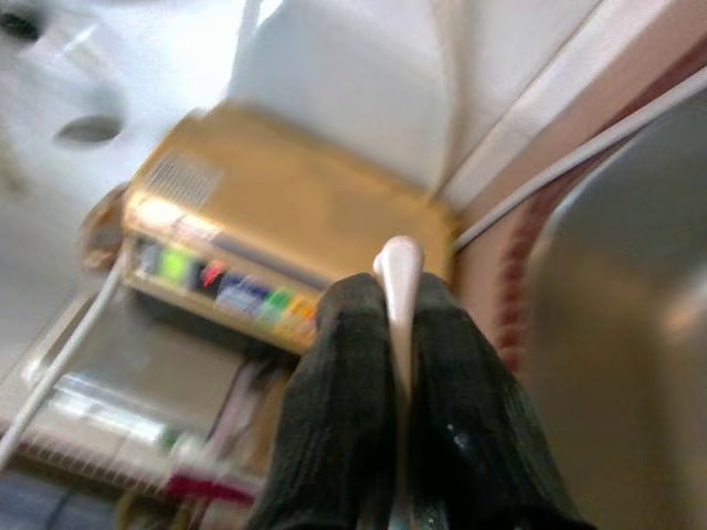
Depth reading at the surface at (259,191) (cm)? 36.1 cm.
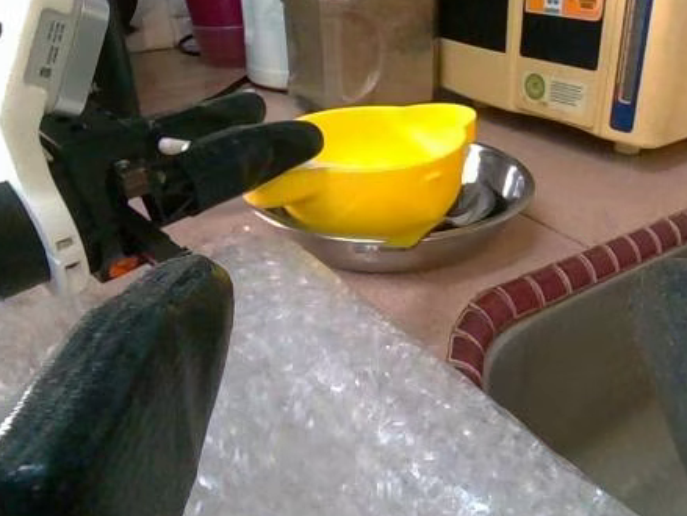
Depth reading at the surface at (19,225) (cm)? 21.8 cm.
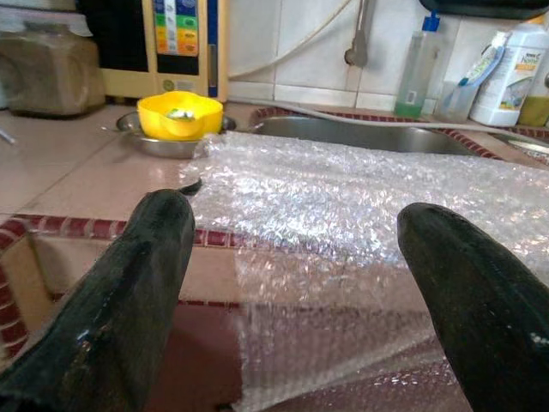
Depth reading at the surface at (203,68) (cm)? 59.5 cm.
